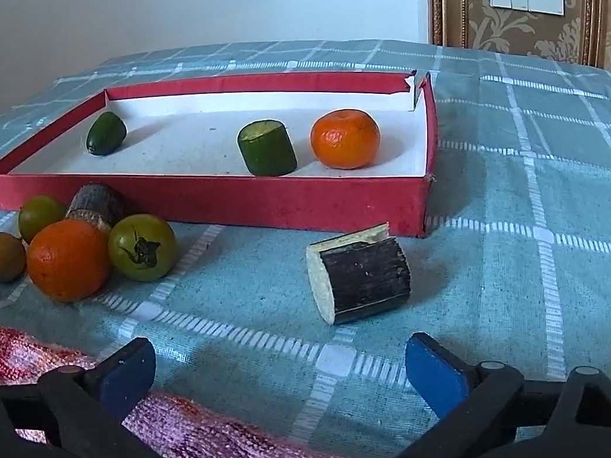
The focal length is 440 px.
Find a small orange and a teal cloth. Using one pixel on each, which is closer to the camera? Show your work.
Small orange: pixel (345, 136), depth ≈ 26.0 cm
Teal cloth: pixel (592, 207), depth ≈ 21.9 cm
Comparison: 21.9 < 26.0
Closer to the camera: teal cloth
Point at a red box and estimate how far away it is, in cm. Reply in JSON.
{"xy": [180, 146], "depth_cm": 33.4}
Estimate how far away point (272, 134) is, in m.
0.266
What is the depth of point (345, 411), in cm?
14.0
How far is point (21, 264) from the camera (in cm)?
21.4
